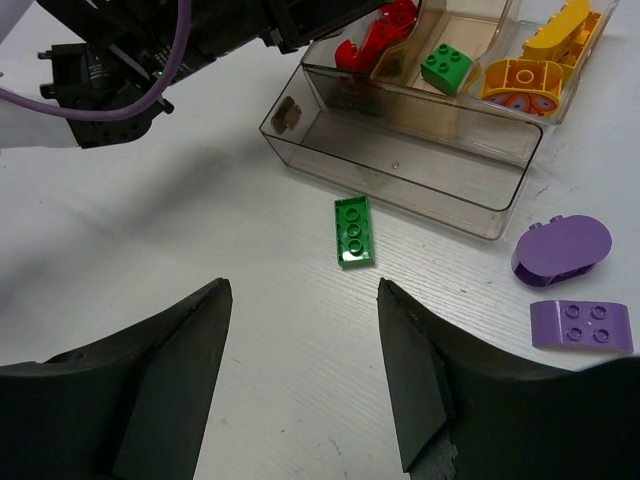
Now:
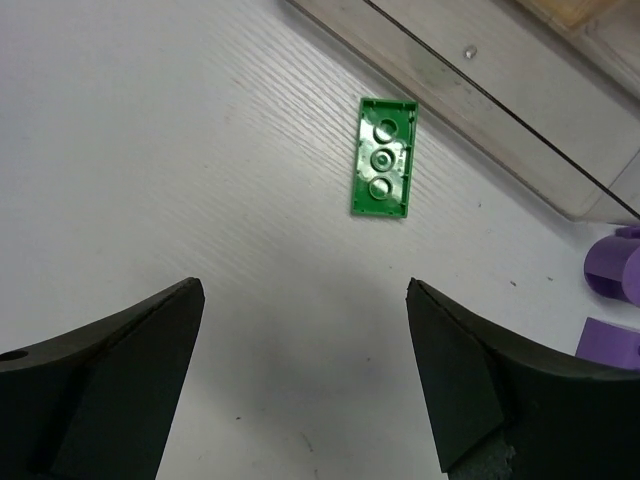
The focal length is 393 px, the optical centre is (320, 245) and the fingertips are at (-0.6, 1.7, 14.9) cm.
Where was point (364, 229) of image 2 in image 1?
[352, 275]
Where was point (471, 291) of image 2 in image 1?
[434, 302]
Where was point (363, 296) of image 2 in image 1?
[358, 320]
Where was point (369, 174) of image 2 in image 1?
[346, 240]
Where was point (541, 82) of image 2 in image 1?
[443, 169]
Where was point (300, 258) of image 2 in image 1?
[314, 302]
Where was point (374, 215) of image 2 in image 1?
[354, 263]
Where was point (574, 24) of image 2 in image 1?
[451, 137]
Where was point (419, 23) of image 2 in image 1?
[363, 159]
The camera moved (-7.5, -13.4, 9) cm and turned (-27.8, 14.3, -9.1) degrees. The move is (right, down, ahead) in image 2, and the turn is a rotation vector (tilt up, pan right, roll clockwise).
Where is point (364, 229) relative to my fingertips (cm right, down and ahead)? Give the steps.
Match in image 1: (352, 275)
Lens distortion: small
Corrected for the turn = (352, 275) rotated by (27.8, -14.3, 9.1) degrees = (261, 70)
Shift in y = 70 − 229 = -159 px
Pixels from centre = 70 − 245 = -175 px
Depth = (focal length × move down − pixels from centre × move ahead) ÷ shift = (393 × (-13.4) − (-175) × 9) ÷ (-159) = (-5266.2 − (-1575)) ÷ (-159) = -3691.2 ÷ (-159) = 23.2 cm
Right of the camera = (x − centre x) × depth ÷ focal length = (364 − 320) × 23.2 ÷ 393 = 2.6 cm
Down from the camera = (y − centre y) × depth ÷ focal length = (229 − 245) × 23.2 ÷ 393 = -0.9 cm
From the fingertips = (right, down, depth) − fingertips = (2.6, -0.9, 23.2) − (-0.6, 1.7, 14.9) = (3.2, -2.6, 8.3) cm
Between the fingers? no
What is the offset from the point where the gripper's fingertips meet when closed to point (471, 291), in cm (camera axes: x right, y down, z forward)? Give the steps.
Match in image 1: (434, 302)
Lens distortion: small
Corrected for the turn = (434, 302) rotated by (27.8, -14.3, 9.1) degrees = (339, 117)
Shift in y = 117 − 291 = -174 px
Pixels from centre = 117 − 245 = -128 px
Depth = (focal length × move down − pixels from centre × move ahead) ÷ shift = (393 × (-13.4) − (-128) × 9) ÷ (-174) = (-5266.2 − (-1152)) ÷ (-174) = -4114.2 ÷ (-174) = 23.6 cm
Right of the camera = (x − centre x) × depth ÷ focal length = (471 − 320) × 23.6 ÷ 393 = 9.1 cm
Down from the camera = (y − centre y) × depth ÷ focal length = (291 − 245) × 23.6 ÷ 393 = 2.8 cm
From the fingertips = (right, down, depth) − fingertips = (9.1, 2.8, 23.6) − (-0.6, 1.7, 14.9) = (9.7, 1.1, 8.7) cm
Between the fingers? no
